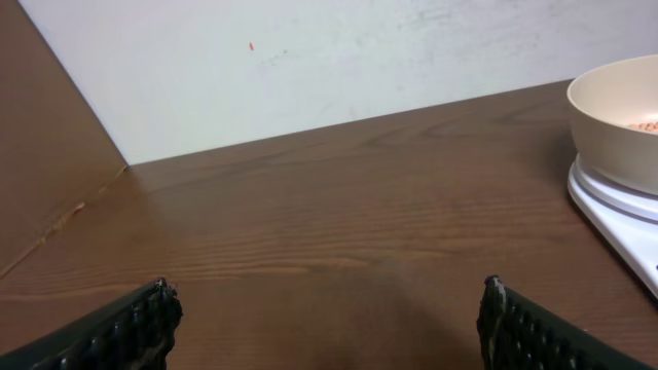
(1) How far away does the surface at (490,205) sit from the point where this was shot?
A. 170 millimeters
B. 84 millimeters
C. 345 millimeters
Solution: C.
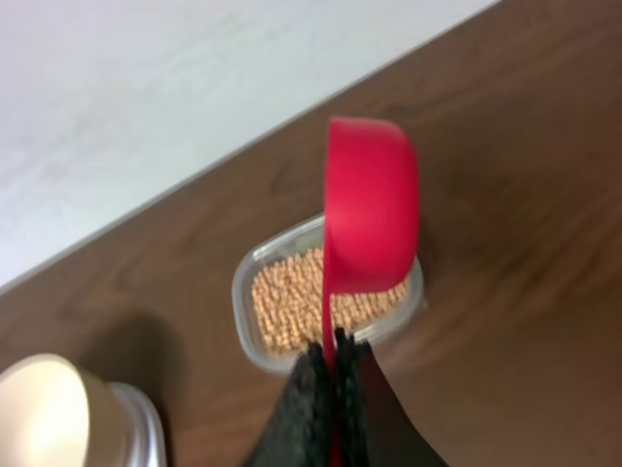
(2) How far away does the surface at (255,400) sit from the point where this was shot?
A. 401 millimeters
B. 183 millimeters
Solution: A.
